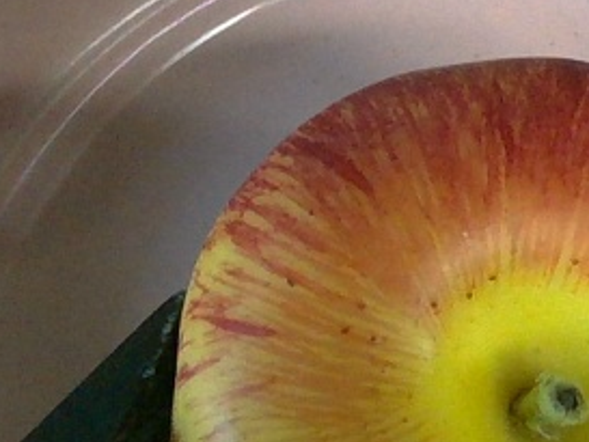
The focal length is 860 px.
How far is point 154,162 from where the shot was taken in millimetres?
141

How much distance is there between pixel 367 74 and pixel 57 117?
1.96 inches

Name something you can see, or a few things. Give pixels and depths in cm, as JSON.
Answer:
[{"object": "plate", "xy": [145, 72], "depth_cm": 14.0}, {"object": "apple", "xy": [531, 350], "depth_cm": 7.1}]

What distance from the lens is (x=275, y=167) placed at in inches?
3.23

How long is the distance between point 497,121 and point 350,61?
7.0cm

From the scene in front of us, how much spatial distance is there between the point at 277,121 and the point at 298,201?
0.067 meters

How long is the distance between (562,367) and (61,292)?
8.7cm

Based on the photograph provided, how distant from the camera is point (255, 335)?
75mm

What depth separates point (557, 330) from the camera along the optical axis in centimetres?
7.1

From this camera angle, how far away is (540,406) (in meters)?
0.069

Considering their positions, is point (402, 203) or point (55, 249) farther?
point (55, 249)

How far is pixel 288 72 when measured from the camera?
5.64 inches

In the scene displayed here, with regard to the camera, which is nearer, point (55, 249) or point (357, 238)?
point (357, 238)

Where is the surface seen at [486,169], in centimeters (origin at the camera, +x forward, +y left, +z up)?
(7.5, -1.7, 0.5)

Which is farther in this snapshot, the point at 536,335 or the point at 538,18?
the point at 538,18

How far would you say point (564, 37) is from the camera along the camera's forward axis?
0.141 metres

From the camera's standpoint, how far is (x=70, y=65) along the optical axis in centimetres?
13.6

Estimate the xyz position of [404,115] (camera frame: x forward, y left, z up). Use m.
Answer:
(0.079, -0.010, 0.010)
